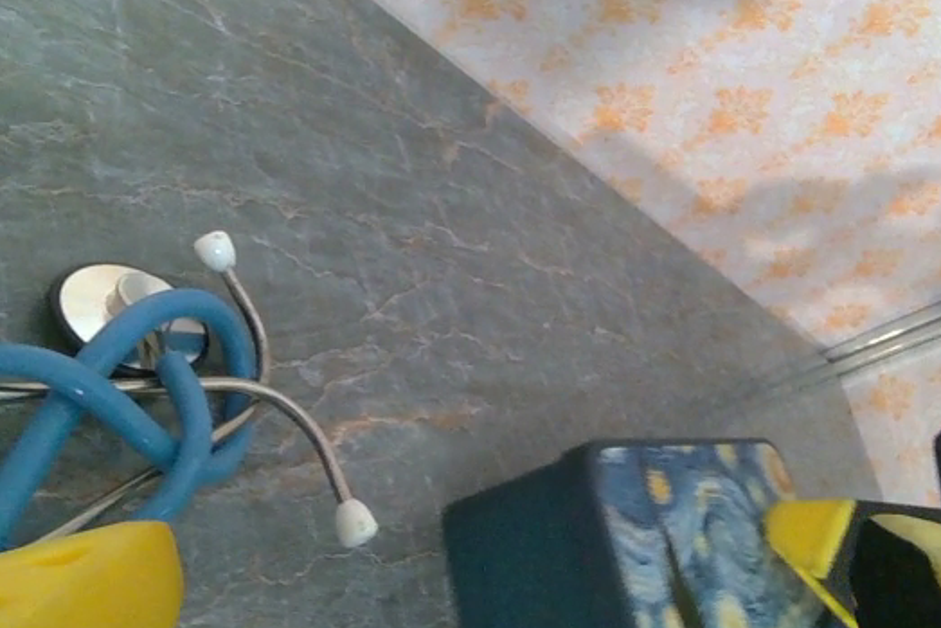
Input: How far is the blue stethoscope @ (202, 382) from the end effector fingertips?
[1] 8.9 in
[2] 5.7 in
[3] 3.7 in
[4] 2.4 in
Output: [2] 5.7 in
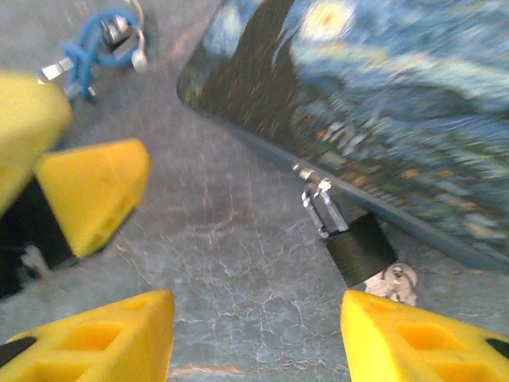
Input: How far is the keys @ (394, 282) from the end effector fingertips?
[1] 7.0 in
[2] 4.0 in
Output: [2] 4.0 in
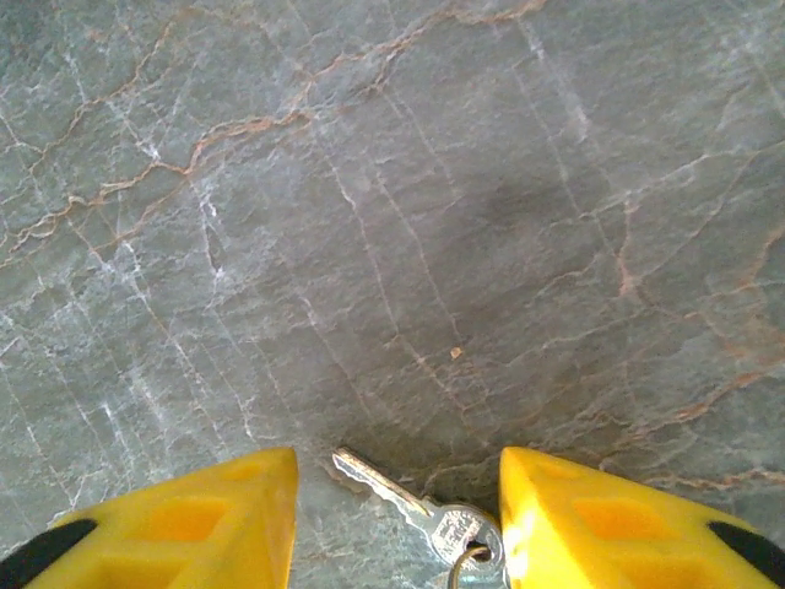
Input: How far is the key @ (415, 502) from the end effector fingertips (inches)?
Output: 0.4 in.
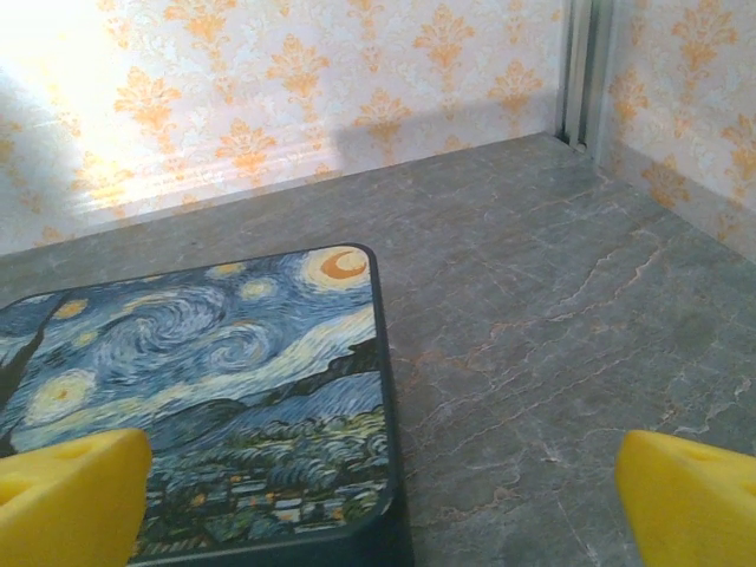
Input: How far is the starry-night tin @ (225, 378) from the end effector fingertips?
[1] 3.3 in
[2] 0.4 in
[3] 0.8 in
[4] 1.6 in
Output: [1] 3.3 in
